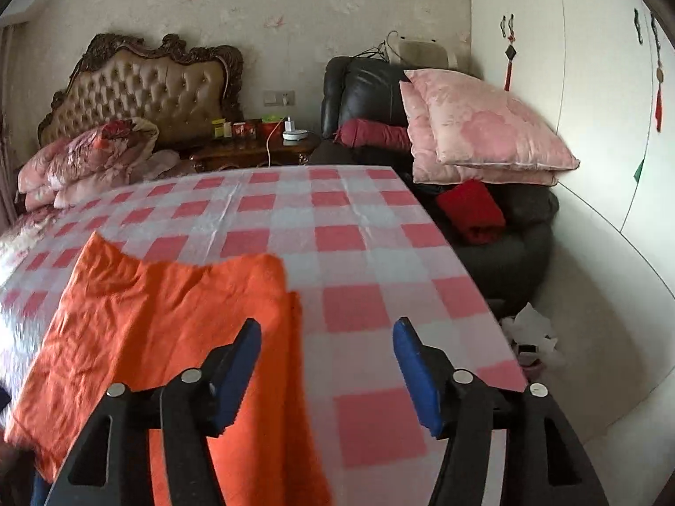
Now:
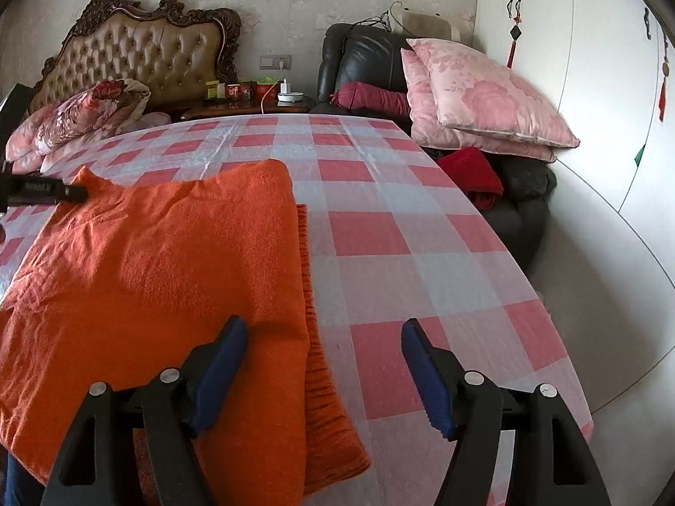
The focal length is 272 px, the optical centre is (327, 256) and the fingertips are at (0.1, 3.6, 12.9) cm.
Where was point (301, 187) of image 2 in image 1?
[298, 261]
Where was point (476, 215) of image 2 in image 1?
[461, 276]
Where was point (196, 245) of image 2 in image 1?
[207, 337]
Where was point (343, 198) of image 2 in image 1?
[336, 271]
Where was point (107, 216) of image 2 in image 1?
[127, 295]
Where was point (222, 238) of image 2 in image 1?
[227, 330]
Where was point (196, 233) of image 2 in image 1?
[206, 324]
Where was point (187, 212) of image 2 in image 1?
[198, 302]
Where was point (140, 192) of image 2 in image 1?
[155, 271]
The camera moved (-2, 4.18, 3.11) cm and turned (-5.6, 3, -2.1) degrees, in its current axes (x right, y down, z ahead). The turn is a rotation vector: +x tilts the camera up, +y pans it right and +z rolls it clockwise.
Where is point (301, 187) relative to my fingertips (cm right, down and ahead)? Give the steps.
In image 1: (298, 261)
Lens distortion: small
With the camera's turn undone = (298, 261) rotated by (5.6, -3, 2.1) degrees = (284, 233)
Shift in y = 233 - 187 = 46 px
Pixels from centre = 233 - 256 = -23 px
Depth = (focal length × move down - pixels from centre × move ahead) / shift = (272 × 4.18 - (-23) × 3.11) / 46 = (1136.96 - (-71.53)) / 46 = 1208.49 / 46 = 26.3 cm
Right of the camera ≈ -2.6 cm
Down from the camera ≈ -6.9 cm
From the fingertips = (right, down, depth) - fingertips = (-2.6, -6.9, 26.3) - (0.1, 3.6, 12.9) = (-2.7, -10.5, 13.4) cm
Between the fingers? no
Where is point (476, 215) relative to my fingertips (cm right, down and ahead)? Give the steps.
In image 1: (461, 276)
Lens distortion: too large to triangulate
Depth ≈ 24.8 cm
Right of the camera ≈ 15.3 cm
Down from the camera ≈ -4.2 cm
From the fingertips = (right, down, depth) - fingertips = (15.3, -4.2, 24.8) - (0.1, 3.6, 12.9) = (15.2, -7.8, 11.9) cm
Between the fingers? no
